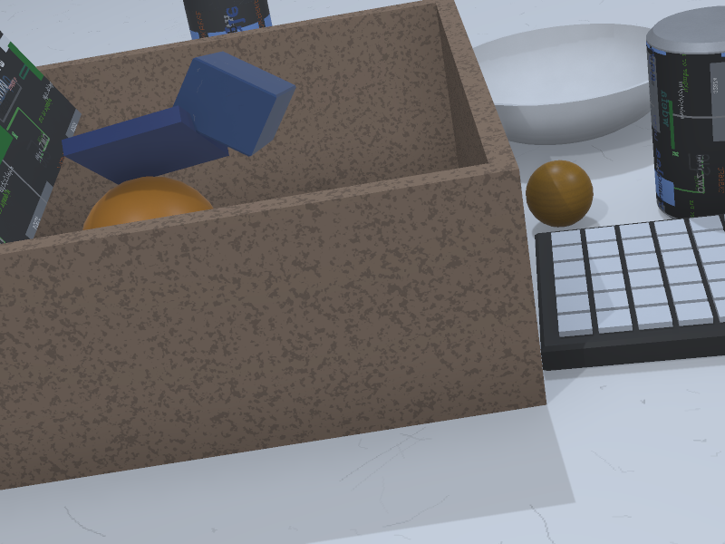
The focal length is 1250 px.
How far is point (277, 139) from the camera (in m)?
0.828
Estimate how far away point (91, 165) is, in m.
0.678
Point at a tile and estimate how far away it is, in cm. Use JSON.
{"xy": [143, 147], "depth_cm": 66.7}
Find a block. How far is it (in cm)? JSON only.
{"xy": [234, 102], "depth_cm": 65.4}
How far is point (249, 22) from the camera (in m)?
0.898
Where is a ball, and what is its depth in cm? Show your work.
Pixel: (559, 193)
Edges: (559, 160), (559, 227)
Size in pixels = 227 − 160 = 67 px
Actual size ≈ 3.9 cm
Depth = focal length × actual size ÷ size in pixels = 1250 × 3.9 ÷ 67 = 72.8 cm
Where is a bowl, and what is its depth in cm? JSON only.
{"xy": [565, 77], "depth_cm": 94.6}
